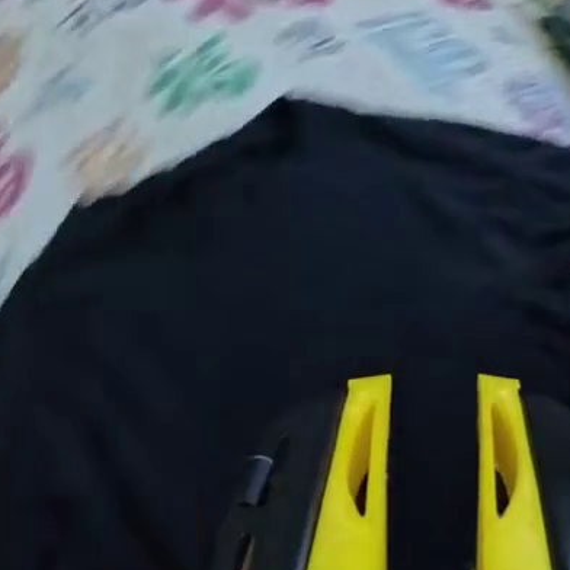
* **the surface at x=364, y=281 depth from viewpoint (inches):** 12
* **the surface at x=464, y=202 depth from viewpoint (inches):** 13
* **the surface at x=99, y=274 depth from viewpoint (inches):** 12
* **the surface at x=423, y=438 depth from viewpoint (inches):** 10
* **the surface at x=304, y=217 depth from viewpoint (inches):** 12
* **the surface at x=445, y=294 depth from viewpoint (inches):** 12
